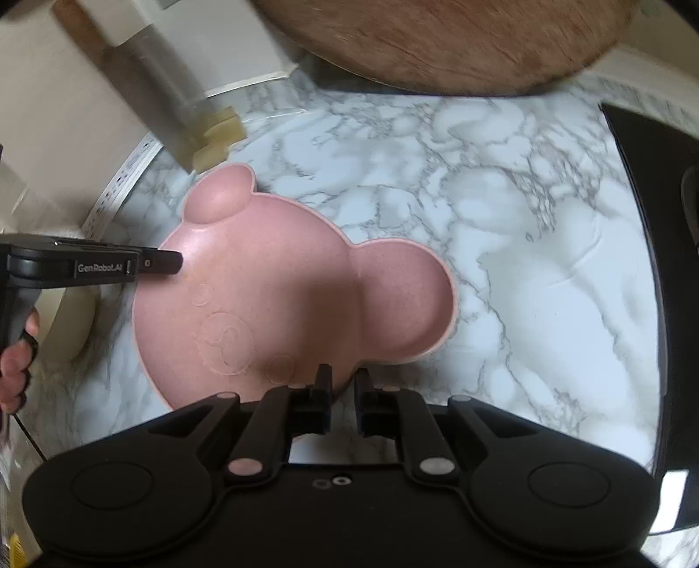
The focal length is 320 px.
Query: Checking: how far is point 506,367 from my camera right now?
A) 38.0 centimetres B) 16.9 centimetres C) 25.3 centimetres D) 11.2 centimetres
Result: B
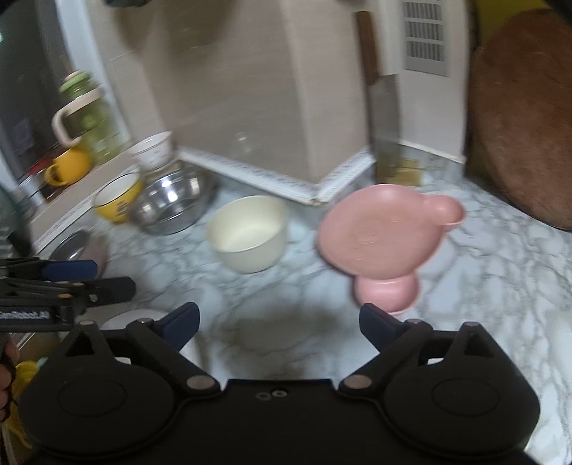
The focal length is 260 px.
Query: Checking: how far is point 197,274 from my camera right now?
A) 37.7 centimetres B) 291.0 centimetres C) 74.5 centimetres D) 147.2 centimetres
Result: A
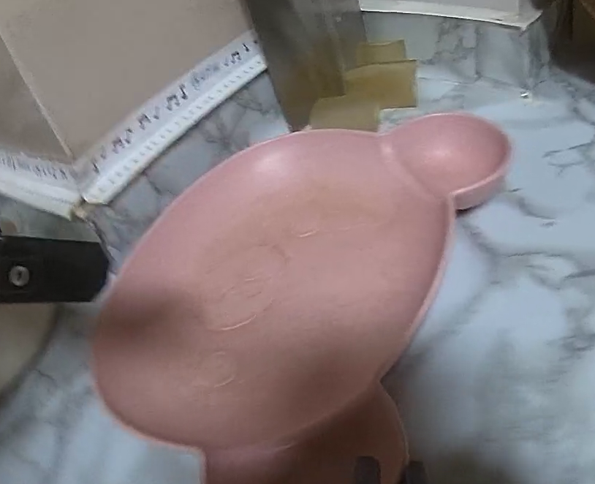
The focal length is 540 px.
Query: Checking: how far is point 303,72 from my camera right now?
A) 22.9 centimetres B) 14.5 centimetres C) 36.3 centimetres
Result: C
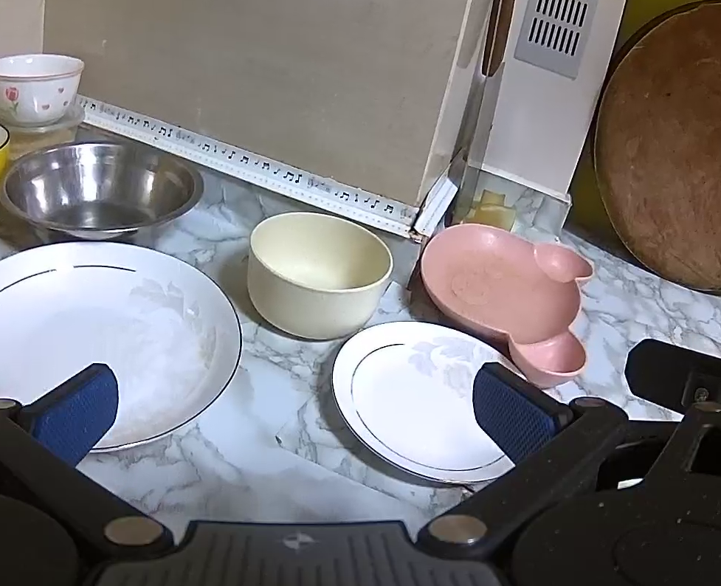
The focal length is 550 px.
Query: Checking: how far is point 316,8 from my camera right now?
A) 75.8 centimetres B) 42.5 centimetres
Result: B
